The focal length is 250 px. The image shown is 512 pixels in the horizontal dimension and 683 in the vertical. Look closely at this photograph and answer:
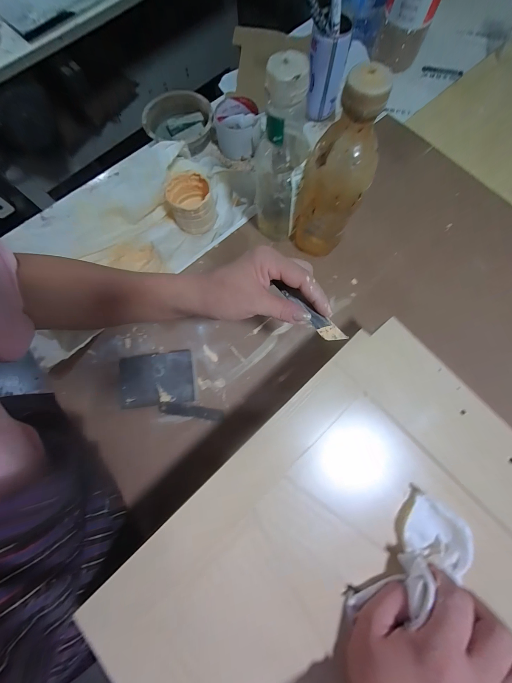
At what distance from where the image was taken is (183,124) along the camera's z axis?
0.483 m

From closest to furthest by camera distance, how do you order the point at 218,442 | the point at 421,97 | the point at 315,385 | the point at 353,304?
the point at 315,385 → the point at 218,442 → the point at 353,304 → the point at 421,97

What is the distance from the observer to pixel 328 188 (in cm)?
28.8

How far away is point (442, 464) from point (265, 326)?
0.261 metres

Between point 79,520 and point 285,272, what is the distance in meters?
0.297

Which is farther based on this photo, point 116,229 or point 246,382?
point 116,229

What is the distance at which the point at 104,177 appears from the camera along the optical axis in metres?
0.462

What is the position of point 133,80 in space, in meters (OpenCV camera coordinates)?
(-0.477, -1.018, 0.984)

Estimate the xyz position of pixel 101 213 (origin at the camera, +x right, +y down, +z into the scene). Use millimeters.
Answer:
(-261, -217, 426)

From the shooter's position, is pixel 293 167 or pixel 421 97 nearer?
pixel 293 167

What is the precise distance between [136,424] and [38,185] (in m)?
1.289

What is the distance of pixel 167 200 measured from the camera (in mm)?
400

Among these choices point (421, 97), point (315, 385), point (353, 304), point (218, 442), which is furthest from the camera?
point (421, 97)

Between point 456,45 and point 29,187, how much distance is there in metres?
1.486

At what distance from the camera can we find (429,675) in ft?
0.556

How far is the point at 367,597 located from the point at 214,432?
0.222 m

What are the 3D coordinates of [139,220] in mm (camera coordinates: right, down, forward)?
(-200, -207, 431)

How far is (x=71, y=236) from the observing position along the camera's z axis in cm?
44.6

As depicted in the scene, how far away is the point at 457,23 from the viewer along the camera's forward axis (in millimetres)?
543

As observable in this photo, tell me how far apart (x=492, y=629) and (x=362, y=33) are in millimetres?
939

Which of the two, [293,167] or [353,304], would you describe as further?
[353,304]

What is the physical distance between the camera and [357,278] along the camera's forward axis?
39.7 cm

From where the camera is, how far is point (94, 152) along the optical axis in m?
1.216
